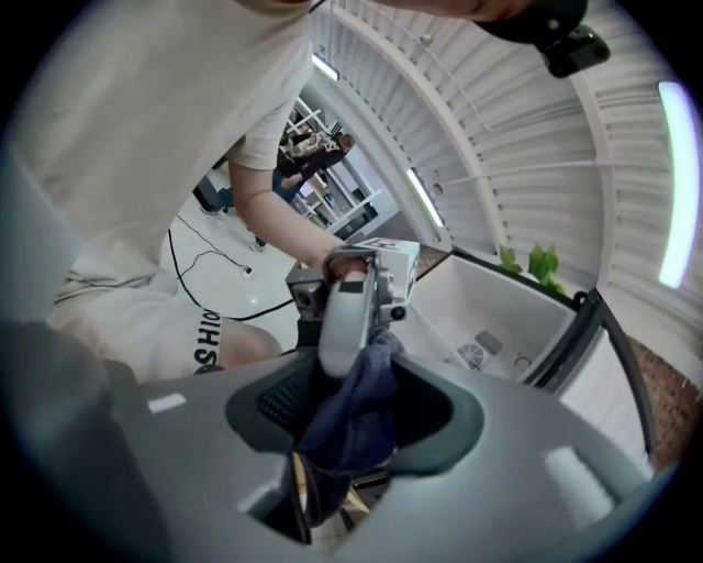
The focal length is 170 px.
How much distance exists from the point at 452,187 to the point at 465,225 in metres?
0.782

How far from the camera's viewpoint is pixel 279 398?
2.46 inches

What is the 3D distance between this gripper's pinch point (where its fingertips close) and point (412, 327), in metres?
0.498

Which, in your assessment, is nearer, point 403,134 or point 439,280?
point 439,280

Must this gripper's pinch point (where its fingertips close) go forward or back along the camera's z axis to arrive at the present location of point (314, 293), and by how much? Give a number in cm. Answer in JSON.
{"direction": "forward", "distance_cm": 7.0}

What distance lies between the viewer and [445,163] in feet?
6.959

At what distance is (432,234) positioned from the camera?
3.820 metres

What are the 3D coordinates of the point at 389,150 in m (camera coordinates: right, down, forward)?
(0.729, -2.523, 2.863)

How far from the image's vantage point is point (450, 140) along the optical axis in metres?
1.553

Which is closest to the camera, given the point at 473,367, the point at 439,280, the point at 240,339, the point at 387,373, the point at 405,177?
the point at 387,373

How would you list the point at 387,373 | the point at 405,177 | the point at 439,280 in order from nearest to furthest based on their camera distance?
1. the point at 387,373
2. the point at 439,280
3. the point at 405,177

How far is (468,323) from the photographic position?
0.479 metres

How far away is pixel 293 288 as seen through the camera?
0.182 m

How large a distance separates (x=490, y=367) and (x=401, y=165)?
11.998ft

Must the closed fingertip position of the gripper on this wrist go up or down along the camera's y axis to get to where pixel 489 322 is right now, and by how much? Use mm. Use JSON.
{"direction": "down", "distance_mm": 99}

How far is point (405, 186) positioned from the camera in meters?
3.402

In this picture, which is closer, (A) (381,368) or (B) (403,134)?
(A) (381,368)

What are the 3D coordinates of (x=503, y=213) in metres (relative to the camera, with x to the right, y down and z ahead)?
(2.143, -0.865, 1.805)

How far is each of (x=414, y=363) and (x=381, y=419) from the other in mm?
43

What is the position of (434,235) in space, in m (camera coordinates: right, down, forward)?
(2.016, -0.962, 3.832)

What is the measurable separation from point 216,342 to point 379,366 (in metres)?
0.185

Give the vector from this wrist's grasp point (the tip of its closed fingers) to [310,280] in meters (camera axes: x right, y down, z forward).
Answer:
(-0.042, -0.046, 0.076)

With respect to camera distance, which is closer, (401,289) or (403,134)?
(401,289)

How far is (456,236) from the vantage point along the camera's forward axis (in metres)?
3.204

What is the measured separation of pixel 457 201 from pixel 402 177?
4.666 ft

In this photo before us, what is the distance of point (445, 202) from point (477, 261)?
3.111 metres

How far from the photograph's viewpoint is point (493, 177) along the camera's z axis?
1573 millimetres
